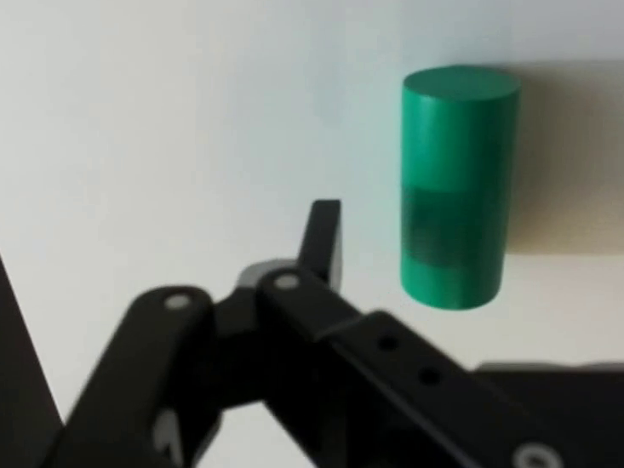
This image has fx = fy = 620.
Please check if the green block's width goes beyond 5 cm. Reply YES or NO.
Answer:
NO
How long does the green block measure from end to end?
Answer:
6.4 cm
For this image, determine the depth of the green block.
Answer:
15.1 cm
